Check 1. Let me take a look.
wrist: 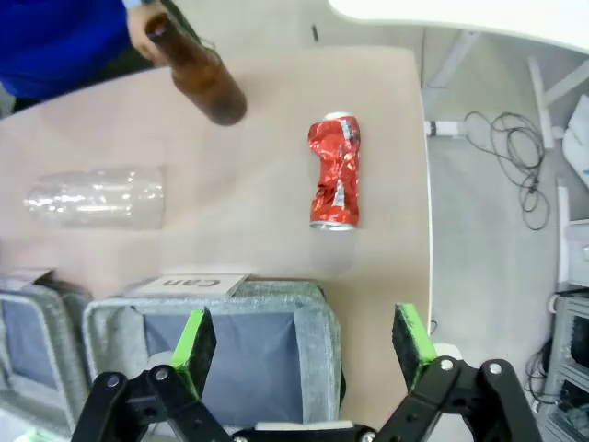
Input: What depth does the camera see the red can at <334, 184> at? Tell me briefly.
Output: About 35 centimeters.
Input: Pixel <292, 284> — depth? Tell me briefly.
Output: Estimated at 36 centimeters.
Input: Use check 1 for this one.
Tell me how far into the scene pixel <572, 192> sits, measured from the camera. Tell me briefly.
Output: 114 centimeters.
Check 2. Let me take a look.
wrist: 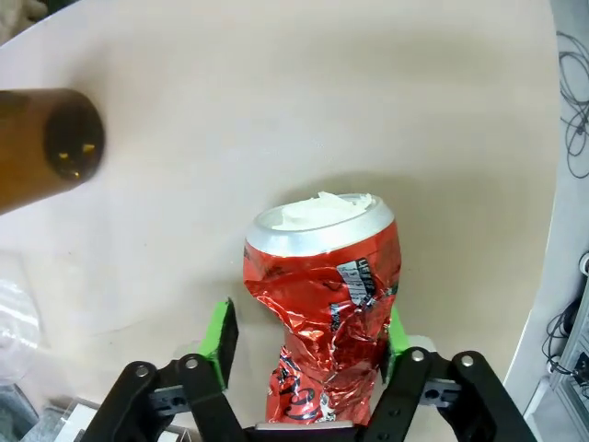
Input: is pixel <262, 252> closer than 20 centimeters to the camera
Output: yes
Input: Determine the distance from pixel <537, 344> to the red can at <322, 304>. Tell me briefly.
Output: 149 centimeters or so.
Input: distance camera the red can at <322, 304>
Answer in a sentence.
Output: The red can at <322, 304> sits about 10 centimeters away.
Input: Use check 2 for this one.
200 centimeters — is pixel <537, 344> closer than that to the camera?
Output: yes
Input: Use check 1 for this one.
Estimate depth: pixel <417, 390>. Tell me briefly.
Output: About 8 centimeters from the camera.
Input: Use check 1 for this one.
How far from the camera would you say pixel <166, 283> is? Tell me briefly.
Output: Estimated at 37 centimeters.
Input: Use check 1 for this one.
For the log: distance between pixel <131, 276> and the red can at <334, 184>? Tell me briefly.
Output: ~29 centimeters
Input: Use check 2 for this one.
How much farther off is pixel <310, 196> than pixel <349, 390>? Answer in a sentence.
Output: Pixel <310, 196> sits 2 centimeters further back.
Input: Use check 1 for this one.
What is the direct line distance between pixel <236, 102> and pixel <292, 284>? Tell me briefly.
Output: Straight line: 22 centimeters.
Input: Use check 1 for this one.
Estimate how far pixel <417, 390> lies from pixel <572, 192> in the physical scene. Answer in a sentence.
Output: I get 164 centimeters.
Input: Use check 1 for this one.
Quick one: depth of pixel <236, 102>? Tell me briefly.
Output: Looks like 37 centimeters.
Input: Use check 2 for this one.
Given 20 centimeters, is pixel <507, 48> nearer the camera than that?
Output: yes
